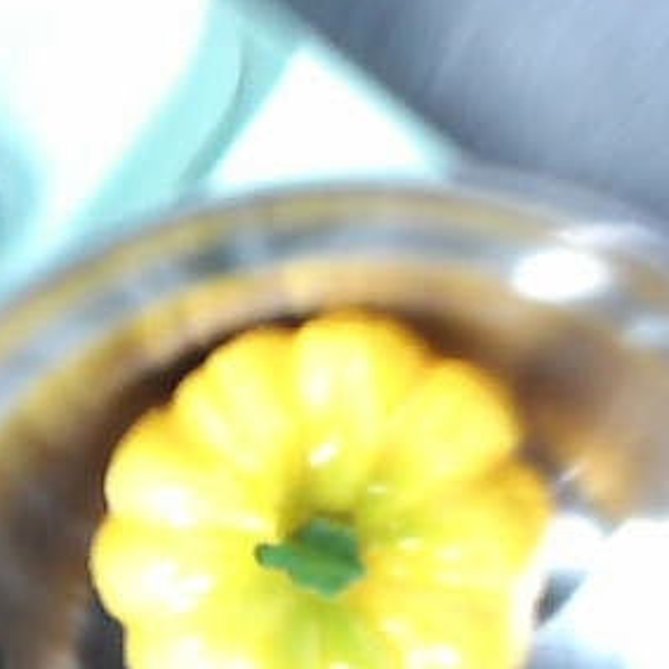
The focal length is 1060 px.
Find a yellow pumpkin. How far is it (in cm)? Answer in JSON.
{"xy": [319, 542], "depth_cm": 16.7}
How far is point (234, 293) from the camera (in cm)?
15.5
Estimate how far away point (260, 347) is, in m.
0.17
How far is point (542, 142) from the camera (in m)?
0.28
